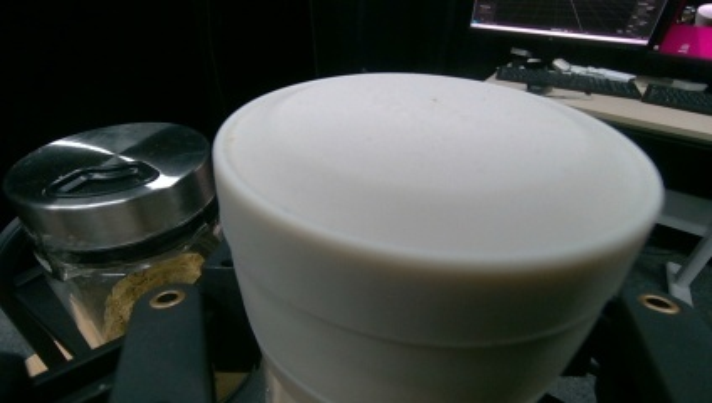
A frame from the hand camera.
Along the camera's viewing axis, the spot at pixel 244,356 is 8 centimeters out.
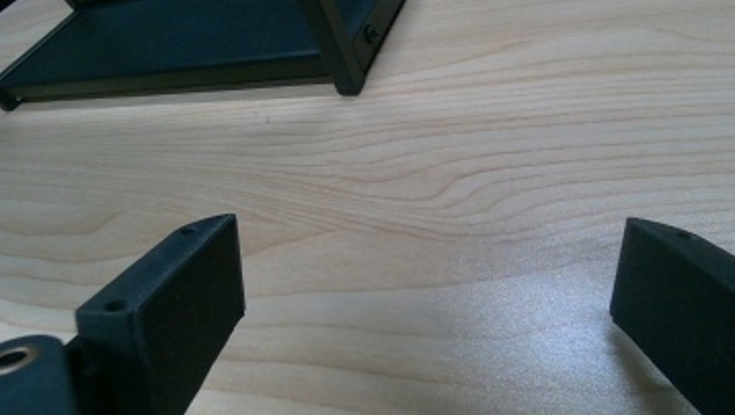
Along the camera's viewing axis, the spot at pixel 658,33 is 11 centimeters out.
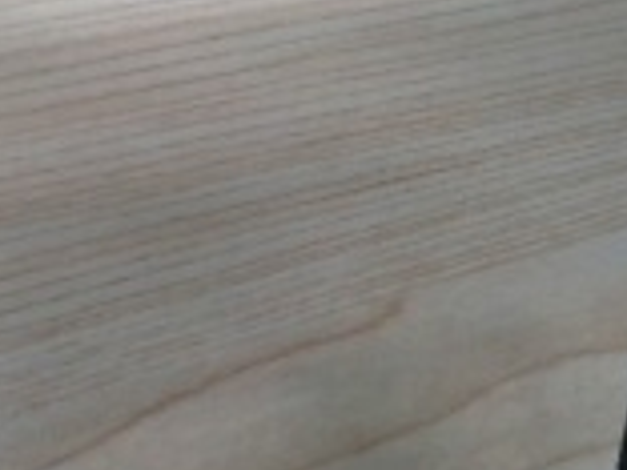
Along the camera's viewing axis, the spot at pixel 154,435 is 12 centimeters out.
